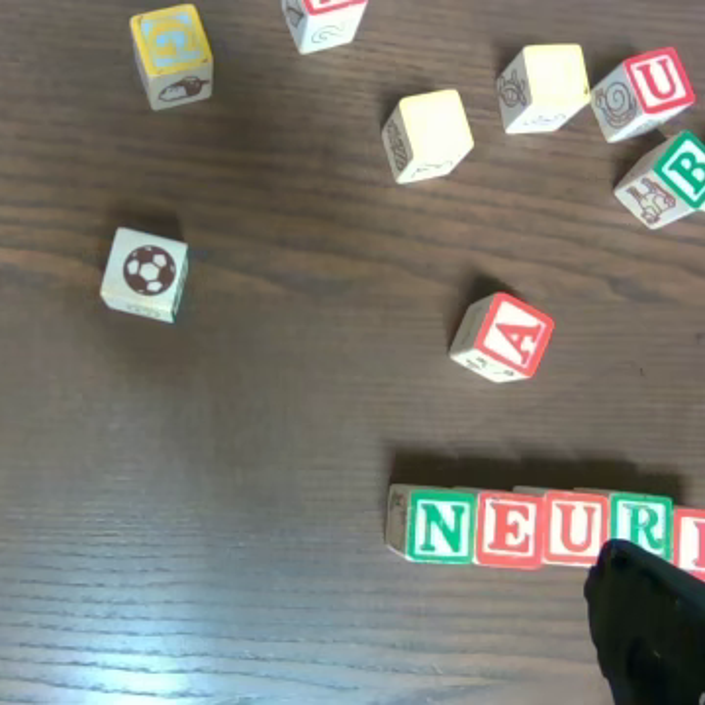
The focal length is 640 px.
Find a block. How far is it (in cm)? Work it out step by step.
Position in the image: (185, 40)
Edge pixels: (137, 65), (207, 48)
Size in the image = √((207 − 137)² + (65 − 48)²) = 72 px
Real size ≈ 3.2 cm
Distance = focal length × real size / size in the image = 640 × 3.2 / 72 = 28.4 cm
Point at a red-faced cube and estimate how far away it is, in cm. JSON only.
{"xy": [704, 527], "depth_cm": 27.8}
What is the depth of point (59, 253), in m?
0.291
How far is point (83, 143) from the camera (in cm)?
29.9
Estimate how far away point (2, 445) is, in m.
0.277
